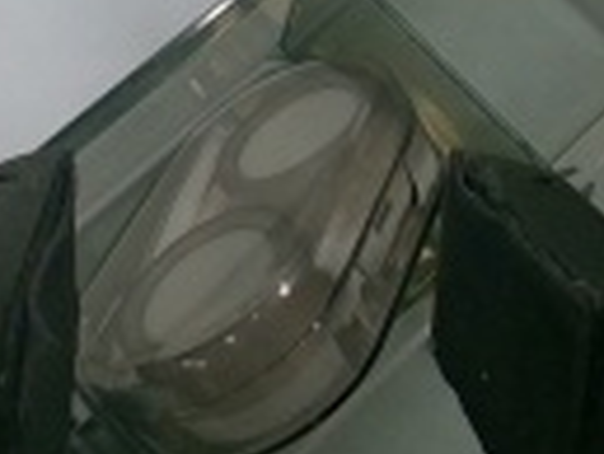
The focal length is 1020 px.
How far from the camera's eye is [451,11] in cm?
18.4

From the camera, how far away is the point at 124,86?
124 millimetres

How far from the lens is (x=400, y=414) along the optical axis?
165 millimetres

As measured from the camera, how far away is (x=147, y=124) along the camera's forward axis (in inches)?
4.64

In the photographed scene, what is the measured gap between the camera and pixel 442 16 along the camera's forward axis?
0.184m

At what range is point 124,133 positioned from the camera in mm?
118

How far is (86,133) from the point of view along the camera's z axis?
0.418ft

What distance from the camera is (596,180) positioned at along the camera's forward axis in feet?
0.593

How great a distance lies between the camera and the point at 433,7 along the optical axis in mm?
184
